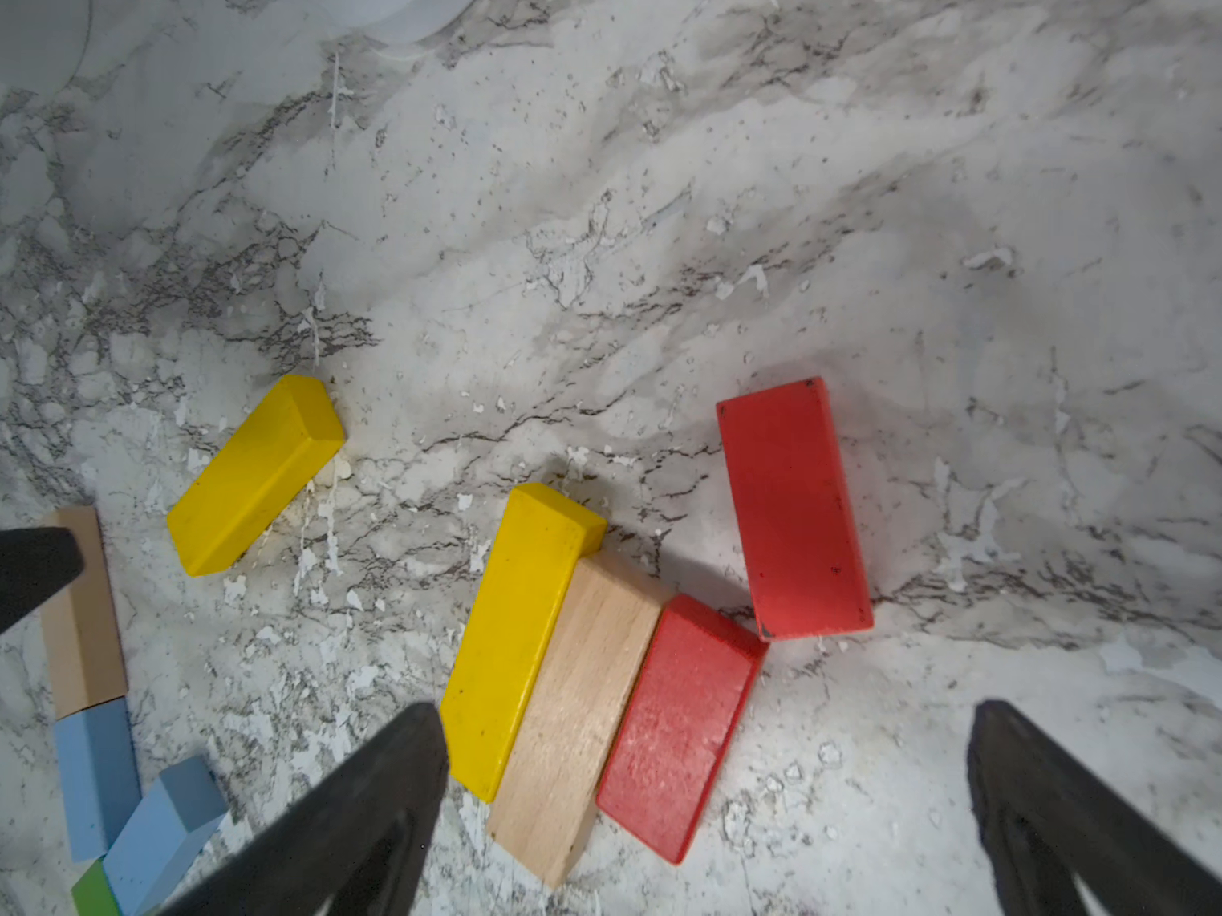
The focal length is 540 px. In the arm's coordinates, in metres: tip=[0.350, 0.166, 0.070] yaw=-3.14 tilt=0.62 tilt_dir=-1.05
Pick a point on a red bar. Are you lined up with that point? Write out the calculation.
Red bar: at (809, 583)
Where the gripper would land, going straight down: (760, 647)
Offset right in the picture: about 0.013 m
Offset up in the picture: about 0.017 m
Picture right, in the arm's axes = (cos(yaw), sin(yaw)) = (cos(-3.14), sin(-3.14)) = (-1.000, -0.002)
Picture up, in the arm's axes = (-sin(yaw), cos(yaw)) = (0.002, -1.000)
Move = offset right * picture right + offset up * picture up = 0.013 * (-1.000, -0.002) + 0.017 * (0.002, -1.000) = (-0.013, -0.017) m
Target = tip + move = (0.350, 0.166) + (-0.013, -0.017) = (0.337, 0.149) m
Distance to move = sqrt((-0.013)^2 + (-0.017)^2) = 0.021 m
Lined up (within 0.02 m)? 0.021 >= 0.02, so no
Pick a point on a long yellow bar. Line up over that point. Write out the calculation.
Long yellow bar: at (552, 532)
Where the gripper would land, going straight down: (760, 647)
Offset right in the picture: about -0.065 m
Offset up in the picture: about 0.026 m
Picture right, in the arm's axes = (cos(yaw), sin(yaw)) = (cos(-3.14), sin(-3.14)) = (-1.000, -0.002)
Picture up, in the arm's axes = (-sin(yaw), cos(yaw)) = (0.002, -1.000)
Move = offset right * picture right + offset up * picture up = -0.065 * (-1.000, -0.002) + 0.026 * (0.002, -1.000) = (0.065, -0.026) m
Target = tip + move = (0.350, 0.166) + (0.065, -0.026) = (0.415, 0.140) m
Distance to move = sqrt(0.065^2 + (-0.026)^2) = 0.070 m
Lined up already (within 0.02 m)? 0.070 >= 0.02, so no
